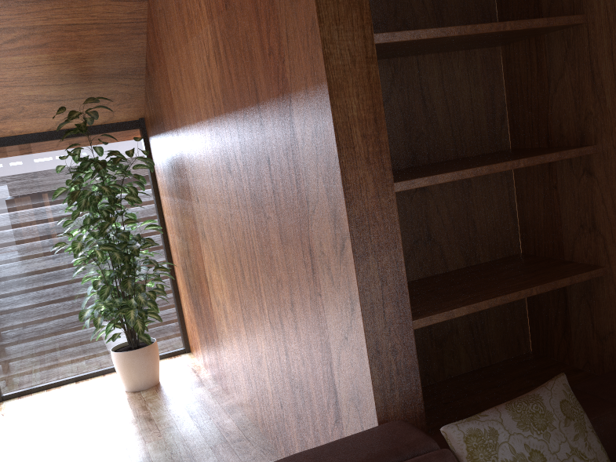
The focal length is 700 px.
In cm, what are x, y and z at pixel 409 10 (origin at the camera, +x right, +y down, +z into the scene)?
(33, -71, 226)

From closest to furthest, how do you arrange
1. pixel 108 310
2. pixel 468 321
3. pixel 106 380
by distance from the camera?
pixel 468 321 → pixel 108 310 → pixel 106 380

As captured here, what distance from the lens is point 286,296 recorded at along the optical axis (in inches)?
95.0

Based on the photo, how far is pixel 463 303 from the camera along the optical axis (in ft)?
6.40

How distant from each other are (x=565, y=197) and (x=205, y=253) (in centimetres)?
193

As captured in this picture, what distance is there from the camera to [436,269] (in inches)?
93.2

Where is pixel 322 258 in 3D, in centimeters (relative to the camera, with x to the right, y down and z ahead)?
(4, 8, 201)

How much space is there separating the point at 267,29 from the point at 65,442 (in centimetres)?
244

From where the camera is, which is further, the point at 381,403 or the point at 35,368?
the point at 35,368

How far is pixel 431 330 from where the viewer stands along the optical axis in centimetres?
238

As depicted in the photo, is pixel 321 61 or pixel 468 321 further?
pixel 468 321

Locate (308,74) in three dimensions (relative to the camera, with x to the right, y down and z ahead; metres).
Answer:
(0.00, -0.41, 1.84)

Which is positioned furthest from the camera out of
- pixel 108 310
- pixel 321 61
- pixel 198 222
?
pixel 108 310

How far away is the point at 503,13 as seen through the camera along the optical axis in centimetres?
234

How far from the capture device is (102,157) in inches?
176

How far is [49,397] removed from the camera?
4255 millimetres

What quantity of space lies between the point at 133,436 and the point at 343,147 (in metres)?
2.27

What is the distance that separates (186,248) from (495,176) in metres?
2.13

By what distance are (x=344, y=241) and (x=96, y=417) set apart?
2.50m

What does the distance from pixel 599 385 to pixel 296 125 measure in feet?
3.82

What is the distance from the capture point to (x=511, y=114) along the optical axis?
2402mm

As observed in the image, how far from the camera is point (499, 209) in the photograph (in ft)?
8.01
